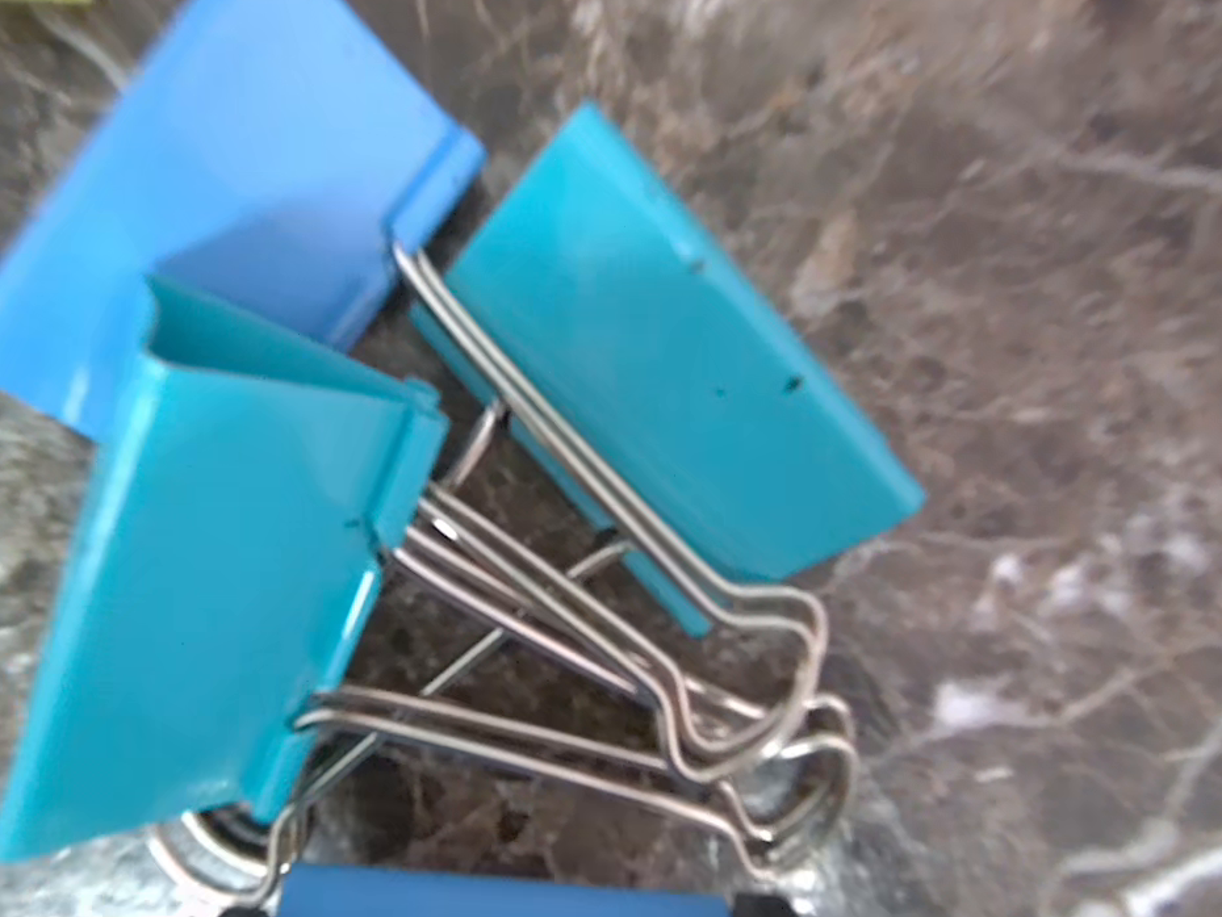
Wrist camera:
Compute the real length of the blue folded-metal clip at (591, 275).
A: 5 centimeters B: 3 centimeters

A

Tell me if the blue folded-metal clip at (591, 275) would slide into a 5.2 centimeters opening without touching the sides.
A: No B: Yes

B

